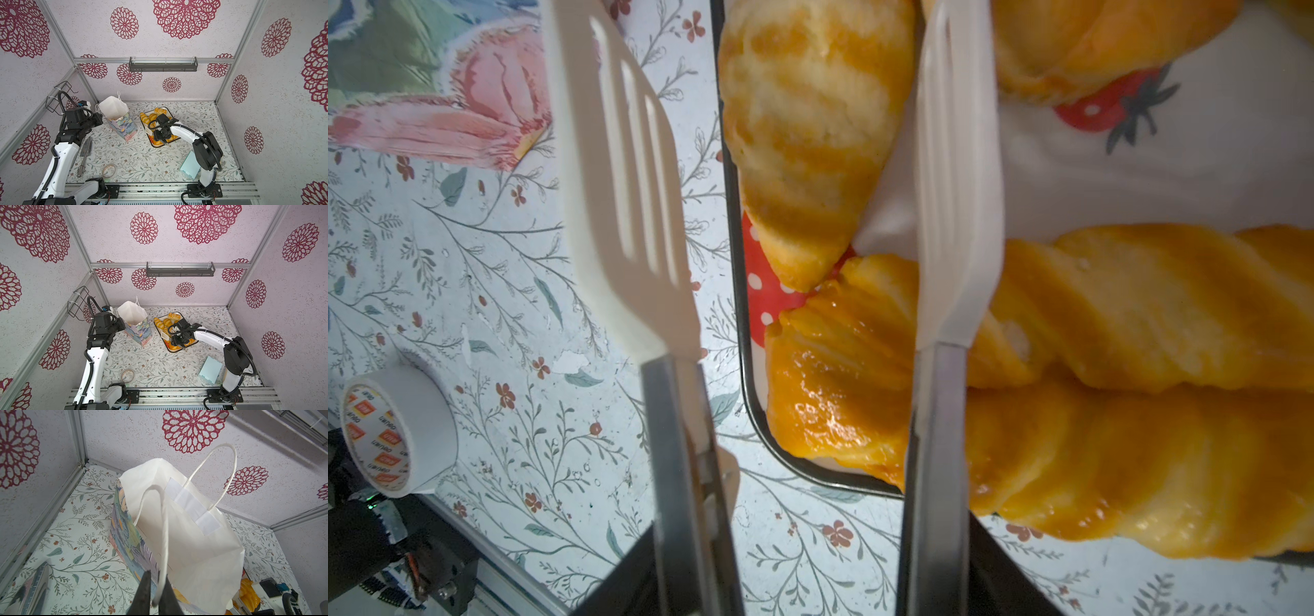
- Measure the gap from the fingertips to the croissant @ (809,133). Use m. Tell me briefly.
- Close to 0.100 m.
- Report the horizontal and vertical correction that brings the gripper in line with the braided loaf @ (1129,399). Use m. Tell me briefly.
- Approximately 0.099 m right and 0.013 m up.
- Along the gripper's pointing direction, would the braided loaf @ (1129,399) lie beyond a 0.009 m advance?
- yes
